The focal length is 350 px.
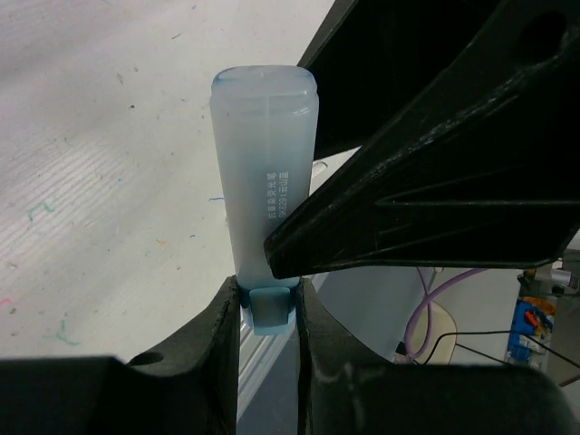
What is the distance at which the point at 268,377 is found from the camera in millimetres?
447

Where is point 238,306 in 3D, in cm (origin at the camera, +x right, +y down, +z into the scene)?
(-1.9, 2.8, 11.6)

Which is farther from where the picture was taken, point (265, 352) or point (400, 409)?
point (265, 352)

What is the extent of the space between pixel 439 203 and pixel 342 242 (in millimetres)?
28

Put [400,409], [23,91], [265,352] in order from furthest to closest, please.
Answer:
[265,352] → [23,91] → [400,409]

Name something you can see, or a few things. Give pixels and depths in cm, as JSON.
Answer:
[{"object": "pale blue highlighter", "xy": [263, 172], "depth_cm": 9.1}]

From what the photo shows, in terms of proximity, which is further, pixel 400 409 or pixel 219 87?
pixel 219 87

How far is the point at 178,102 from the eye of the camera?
0.295m

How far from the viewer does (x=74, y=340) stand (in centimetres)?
25.4

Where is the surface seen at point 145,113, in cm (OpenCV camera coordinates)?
(-11.7, -8.3, 27.3)

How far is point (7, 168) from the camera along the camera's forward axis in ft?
0.686

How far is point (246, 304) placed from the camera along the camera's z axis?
12.9 cm

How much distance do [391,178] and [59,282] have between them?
24.6cm

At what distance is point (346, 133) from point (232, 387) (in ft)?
0.317

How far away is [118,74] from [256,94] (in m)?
0.226

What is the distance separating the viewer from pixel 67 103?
229 mm

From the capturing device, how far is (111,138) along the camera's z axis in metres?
0.255

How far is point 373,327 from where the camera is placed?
714 mm
